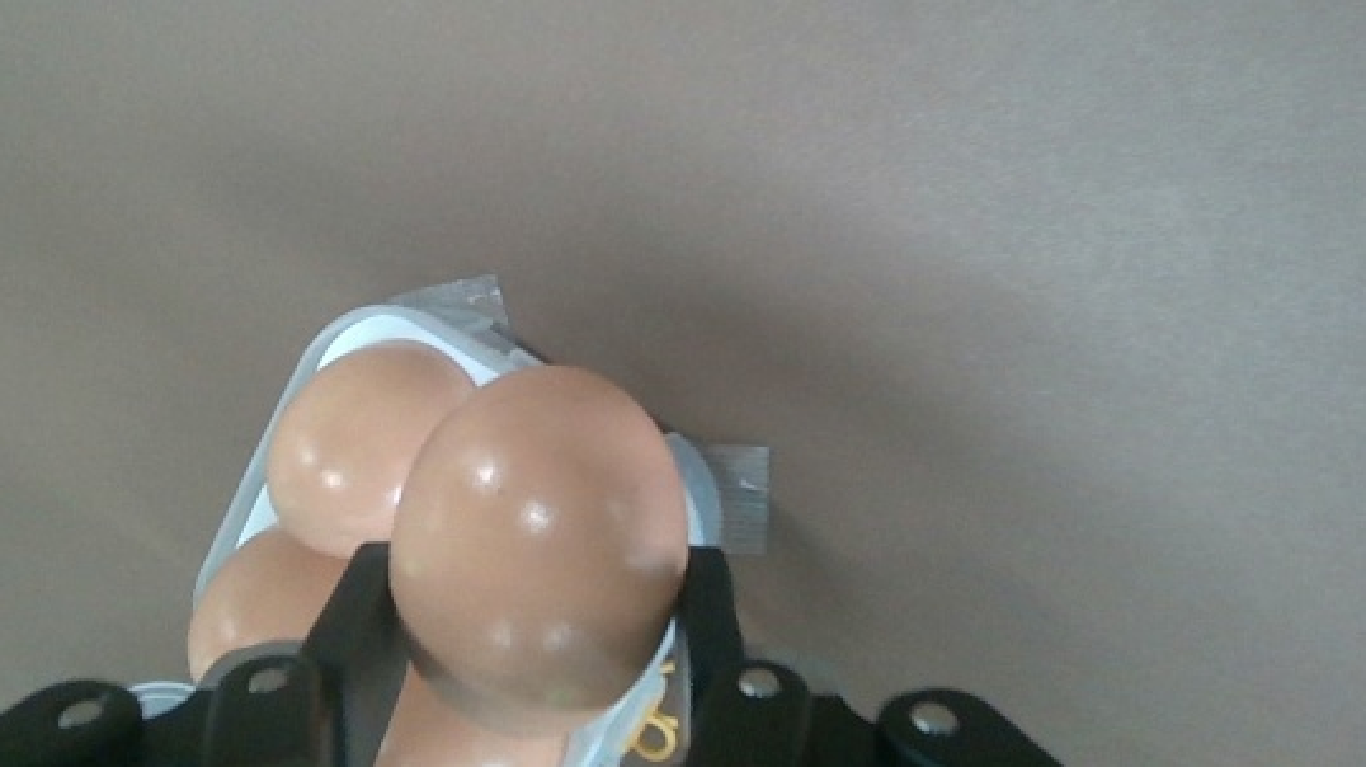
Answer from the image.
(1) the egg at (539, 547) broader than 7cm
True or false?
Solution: false
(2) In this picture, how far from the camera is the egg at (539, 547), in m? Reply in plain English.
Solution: The z-distance from the camera to the egg at (539, 547) is 0.134m.
